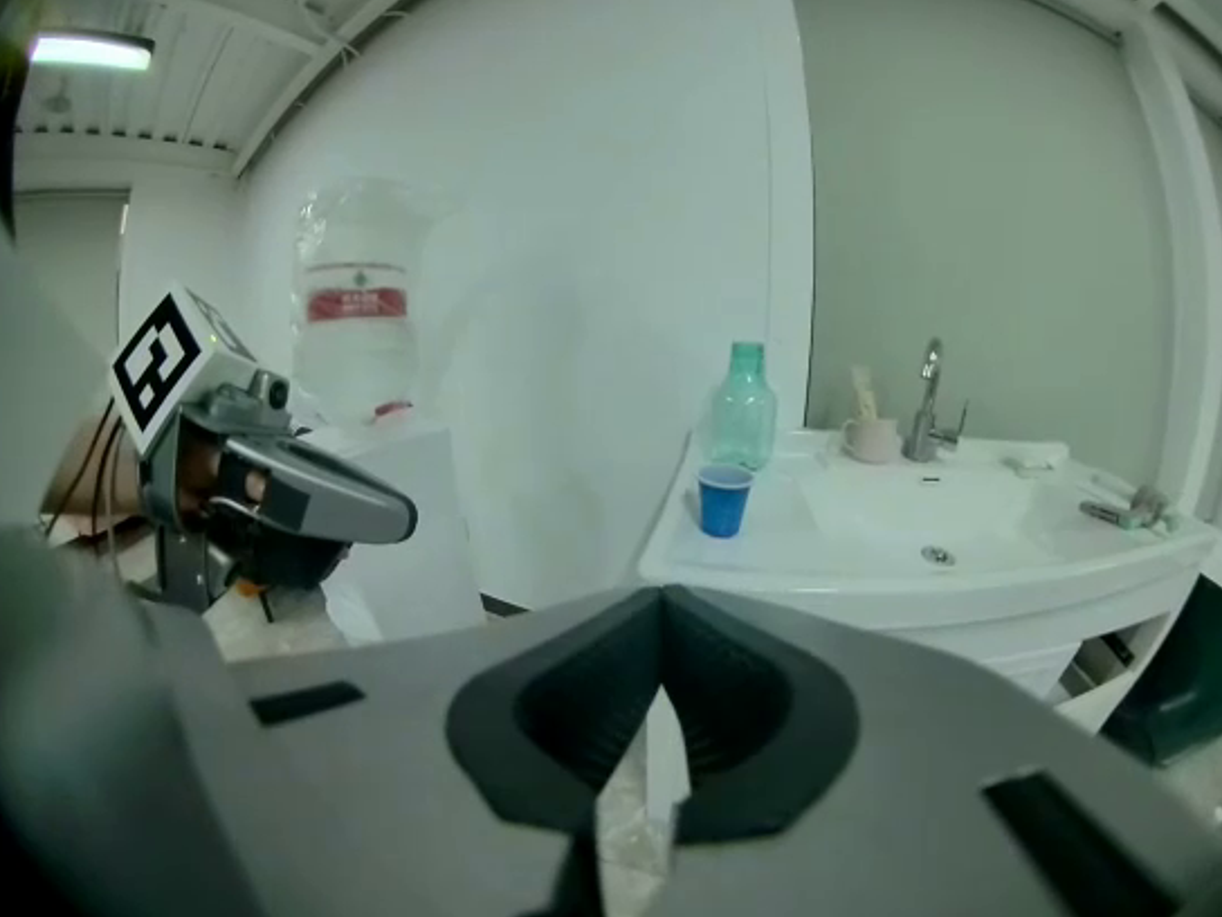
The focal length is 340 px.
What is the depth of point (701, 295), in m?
0.742
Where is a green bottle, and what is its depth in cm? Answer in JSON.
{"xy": [746, 405], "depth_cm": 62.1}
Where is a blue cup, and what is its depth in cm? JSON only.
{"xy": [722, 484], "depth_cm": 42.0}
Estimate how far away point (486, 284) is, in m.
0.883
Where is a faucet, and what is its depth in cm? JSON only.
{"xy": [922, 443], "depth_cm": 61.4}
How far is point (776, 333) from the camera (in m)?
0.717
